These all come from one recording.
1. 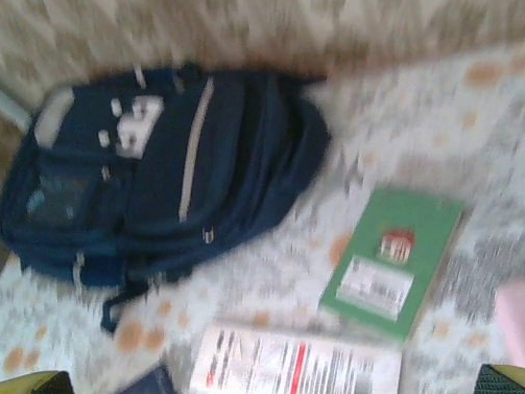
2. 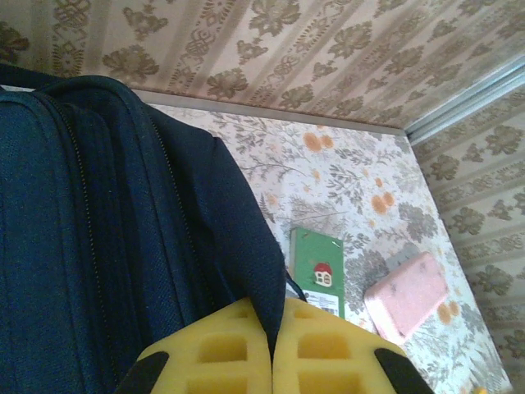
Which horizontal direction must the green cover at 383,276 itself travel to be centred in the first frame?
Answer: left
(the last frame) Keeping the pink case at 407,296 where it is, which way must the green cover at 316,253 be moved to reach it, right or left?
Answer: right
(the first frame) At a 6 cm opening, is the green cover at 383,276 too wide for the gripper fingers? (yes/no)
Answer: yes
